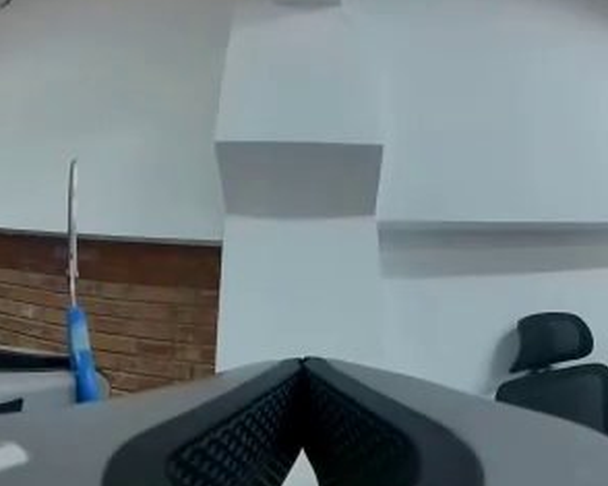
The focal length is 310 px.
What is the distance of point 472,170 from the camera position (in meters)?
0.87

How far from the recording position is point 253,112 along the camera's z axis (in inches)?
27.94

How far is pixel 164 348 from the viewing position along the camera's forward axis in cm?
93.6

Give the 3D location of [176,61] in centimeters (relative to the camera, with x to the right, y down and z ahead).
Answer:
(-47.8, -66.5, 99.4)

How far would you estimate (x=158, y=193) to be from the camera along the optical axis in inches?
34.98

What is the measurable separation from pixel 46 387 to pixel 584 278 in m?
1.44

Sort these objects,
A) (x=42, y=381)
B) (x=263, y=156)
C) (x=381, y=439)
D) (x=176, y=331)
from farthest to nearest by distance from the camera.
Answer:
(x=176, y=331) → (x=263, y=156) → (x=42, y=381) → (x=381, y=439)

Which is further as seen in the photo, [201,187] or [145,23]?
[145,23]

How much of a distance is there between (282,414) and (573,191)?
122.4 centimetres

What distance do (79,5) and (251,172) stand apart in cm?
144.0

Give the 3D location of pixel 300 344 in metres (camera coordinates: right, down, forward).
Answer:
(-0.008, 0.250, 0.758)

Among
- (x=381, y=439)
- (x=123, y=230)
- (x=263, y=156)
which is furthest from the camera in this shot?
(x=123, y=230)

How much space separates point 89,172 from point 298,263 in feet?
2.49

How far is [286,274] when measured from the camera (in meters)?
0.79

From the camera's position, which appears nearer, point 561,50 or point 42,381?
point 42,381

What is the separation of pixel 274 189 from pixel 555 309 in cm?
105.1

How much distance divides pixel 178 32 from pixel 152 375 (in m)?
1.26

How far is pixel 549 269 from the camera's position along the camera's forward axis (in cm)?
95.6

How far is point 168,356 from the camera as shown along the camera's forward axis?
0.93 metres

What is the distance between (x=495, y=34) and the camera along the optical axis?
1009 millimetres

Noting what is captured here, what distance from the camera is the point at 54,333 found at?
934 millimetres

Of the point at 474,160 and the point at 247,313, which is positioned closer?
the point at 247,313

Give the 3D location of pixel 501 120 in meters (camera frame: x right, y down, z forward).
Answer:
(0.681, -0.407, 0.910)
